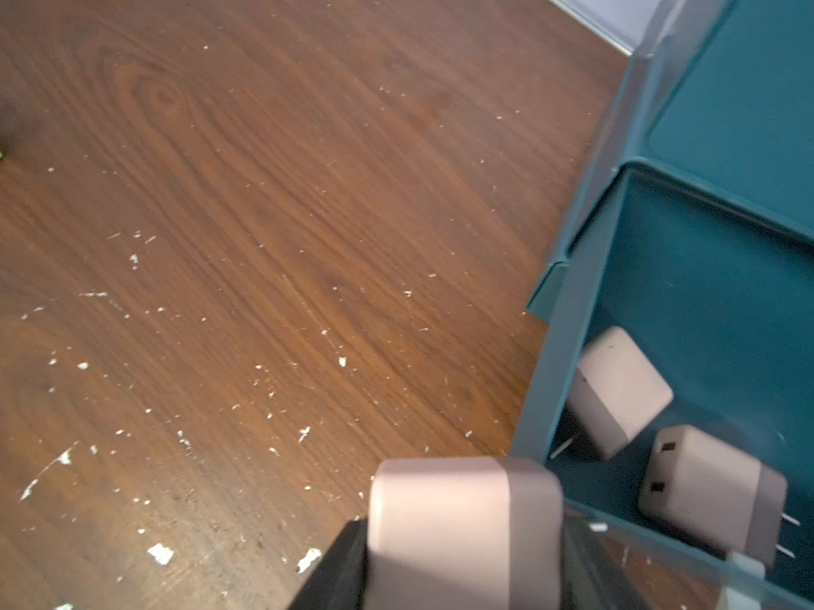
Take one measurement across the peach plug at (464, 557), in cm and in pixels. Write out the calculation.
True span ≈ 4.1 cm
Edges: (367, 557), (560, 557)
Span in the image = 560 - 367 = 193 px
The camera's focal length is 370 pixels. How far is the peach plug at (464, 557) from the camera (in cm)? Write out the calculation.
Distance from the camera = focal length · true span / span in the image = 370 · 4.1 / 193 = 7.9 cm
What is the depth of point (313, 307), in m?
0.278
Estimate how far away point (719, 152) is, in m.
0.126
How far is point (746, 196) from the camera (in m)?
0.133
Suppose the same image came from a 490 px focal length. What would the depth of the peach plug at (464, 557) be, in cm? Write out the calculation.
Distance from the camera = focal length · true span / span in the image = 490 · 4.1 / 193 = 10.4 cm
